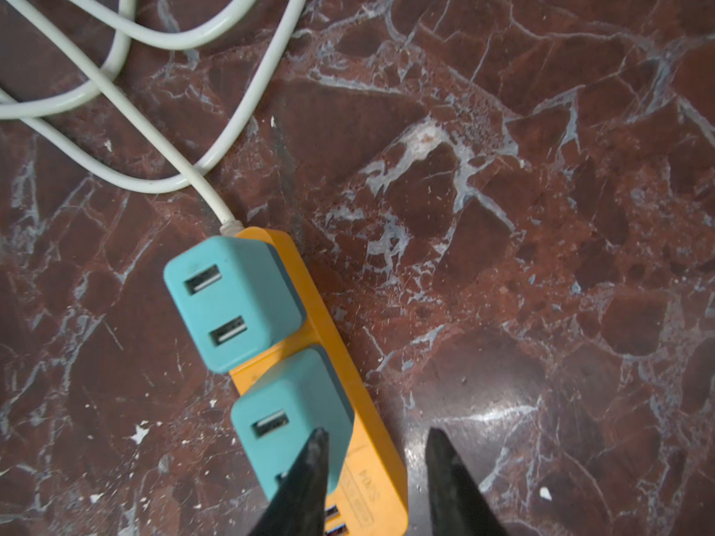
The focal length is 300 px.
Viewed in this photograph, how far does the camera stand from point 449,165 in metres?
0.167

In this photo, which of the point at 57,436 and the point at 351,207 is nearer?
the point at 351,207

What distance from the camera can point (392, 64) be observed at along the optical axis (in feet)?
0.554

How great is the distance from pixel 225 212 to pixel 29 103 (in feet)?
0.432

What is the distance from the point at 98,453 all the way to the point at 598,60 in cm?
36.3

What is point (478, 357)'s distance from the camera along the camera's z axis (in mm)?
167

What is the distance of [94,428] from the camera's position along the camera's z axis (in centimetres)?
19.8

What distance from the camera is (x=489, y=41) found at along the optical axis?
0.162 m

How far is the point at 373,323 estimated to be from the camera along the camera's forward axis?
0.174 metres

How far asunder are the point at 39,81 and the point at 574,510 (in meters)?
0.395

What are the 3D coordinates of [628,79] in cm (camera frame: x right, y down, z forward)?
(14.4, -9.4, 15.4)

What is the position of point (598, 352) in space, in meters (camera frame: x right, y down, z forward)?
(0.133, 0.044, 0.159)

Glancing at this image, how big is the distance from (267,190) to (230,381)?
0.108m

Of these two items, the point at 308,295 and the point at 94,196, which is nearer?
the point at 308,295

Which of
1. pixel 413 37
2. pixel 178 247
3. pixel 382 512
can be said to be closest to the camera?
pixel 382 512

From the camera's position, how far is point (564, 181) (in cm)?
15.9

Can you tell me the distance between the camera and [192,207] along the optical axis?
18.6 centimetres

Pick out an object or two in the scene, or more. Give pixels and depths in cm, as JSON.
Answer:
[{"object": "orange power strip", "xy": [374, 463], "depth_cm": 14.6}]
